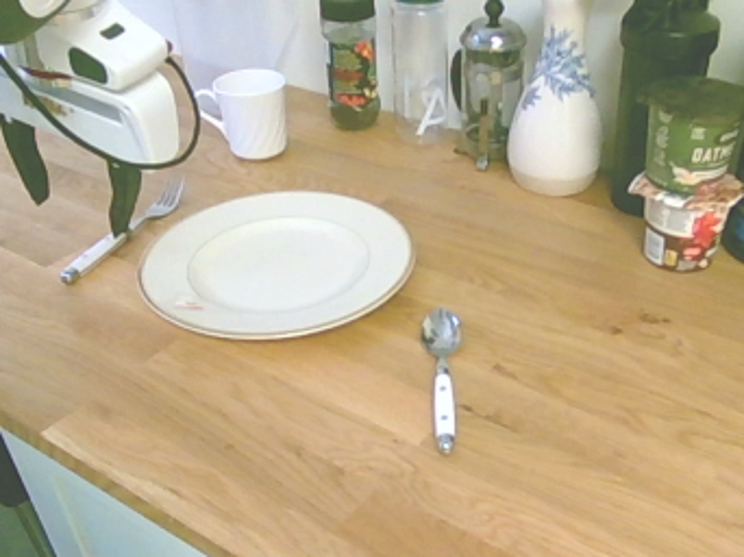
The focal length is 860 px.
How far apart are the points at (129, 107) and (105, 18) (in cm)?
6.8
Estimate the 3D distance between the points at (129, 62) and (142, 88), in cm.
2.6
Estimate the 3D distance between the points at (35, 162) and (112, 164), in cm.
9.9
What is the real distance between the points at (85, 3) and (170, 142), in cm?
11.8
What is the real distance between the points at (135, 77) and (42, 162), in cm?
18.9
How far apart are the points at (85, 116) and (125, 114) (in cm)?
4.3
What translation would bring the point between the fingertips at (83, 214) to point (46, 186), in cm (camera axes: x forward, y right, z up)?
-0.2, -3.4, 2.6
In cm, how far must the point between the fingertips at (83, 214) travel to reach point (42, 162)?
5.7
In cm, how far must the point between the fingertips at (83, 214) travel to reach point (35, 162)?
6.0
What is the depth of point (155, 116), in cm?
67.6
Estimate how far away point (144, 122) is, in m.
0.668
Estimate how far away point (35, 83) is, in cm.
69.4
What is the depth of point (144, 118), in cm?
66.6
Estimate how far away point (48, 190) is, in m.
0.804
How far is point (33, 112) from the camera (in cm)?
71.2
